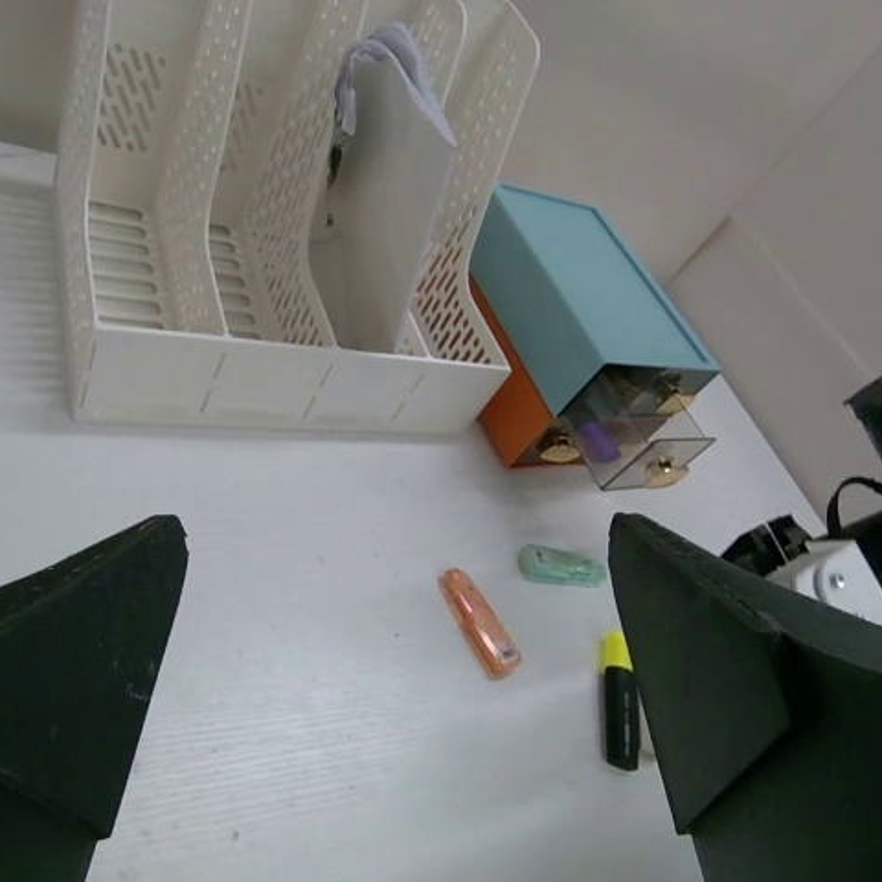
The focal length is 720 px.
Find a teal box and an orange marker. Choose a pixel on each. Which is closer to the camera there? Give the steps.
Teal box: at (576, 302), depth ~ 59.2 cm
Orange marker: at (491, 642), depth ~ 51.1 cm
Comparison: 51.1 < 59.2
Answer: orange marker
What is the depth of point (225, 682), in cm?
41.9
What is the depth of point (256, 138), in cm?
62.0
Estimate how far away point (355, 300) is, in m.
0.58
